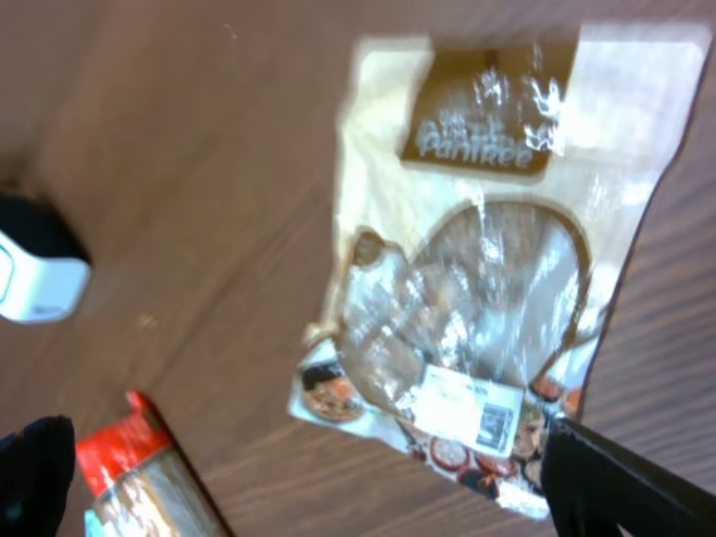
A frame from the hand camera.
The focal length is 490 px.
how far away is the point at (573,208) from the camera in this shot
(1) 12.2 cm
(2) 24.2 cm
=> 2
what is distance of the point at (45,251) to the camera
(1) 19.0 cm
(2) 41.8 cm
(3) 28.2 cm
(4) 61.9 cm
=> 2
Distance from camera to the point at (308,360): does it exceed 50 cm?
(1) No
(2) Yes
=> 1
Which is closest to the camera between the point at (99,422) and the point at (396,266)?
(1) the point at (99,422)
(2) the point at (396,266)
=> 2
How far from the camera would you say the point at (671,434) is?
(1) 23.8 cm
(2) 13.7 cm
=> 1
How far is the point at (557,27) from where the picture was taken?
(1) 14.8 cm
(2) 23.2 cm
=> 2
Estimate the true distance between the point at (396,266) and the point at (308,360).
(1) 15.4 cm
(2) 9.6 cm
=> 2
